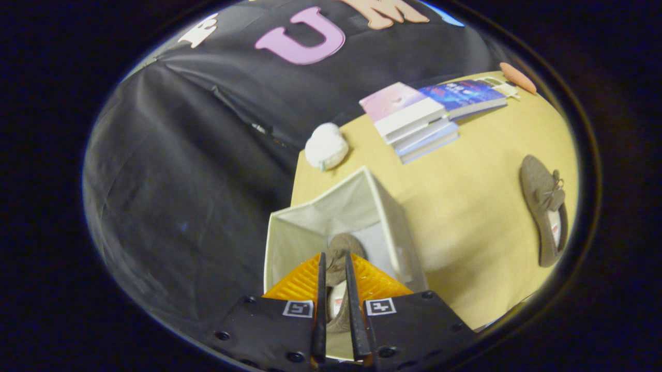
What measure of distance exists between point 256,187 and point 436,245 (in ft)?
2.224

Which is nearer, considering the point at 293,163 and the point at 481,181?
the point at 481,181

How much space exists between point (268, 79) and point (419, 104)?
0.667m

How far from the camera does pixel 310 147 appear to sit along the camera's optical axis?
51.3cm

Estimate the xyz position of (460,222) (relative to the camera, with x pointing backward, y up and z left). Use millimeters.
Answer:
(-248, -63, -230)

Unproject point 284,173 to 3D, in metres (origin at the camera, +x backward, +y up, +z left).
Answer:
(-0.819, 0.109, 0.254)

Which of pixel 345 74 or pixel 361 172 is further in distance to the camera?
pixel 345 74

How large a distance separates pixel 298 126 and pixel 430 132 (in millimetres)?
677

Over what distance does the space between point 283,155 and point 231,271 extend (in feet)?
2.231

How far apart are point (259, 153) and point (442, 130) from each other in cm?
73.4

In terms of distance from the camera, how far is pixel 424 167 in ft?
1.169

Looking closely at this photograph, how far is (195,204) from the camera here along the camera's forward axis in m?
0.418

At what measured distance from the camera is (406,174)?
38.0 centimetres

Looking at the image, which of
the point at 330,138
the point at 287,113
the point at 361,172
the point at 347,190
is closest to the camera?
the point at 361,172

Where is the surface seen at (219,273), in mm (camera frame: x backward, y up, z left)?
(-416, -318, 398)

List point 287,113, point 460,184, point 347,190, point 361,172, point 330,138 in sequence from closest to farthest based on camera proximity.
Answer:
point 361,172, point 347,190, point 460,184, point 330,138, point 287,113

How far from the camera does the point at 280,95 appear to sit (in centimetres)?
65.1

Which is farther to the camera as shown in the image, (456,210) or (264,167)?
(264,167)

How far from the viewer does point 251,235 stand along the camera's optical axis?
56.1cm

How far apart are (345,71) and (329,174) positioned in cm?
54.3

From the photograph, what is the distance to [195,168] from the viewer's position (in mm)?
442

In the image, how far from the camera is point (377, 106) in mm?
417

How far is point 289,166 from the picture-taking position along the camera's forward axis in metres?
0.856
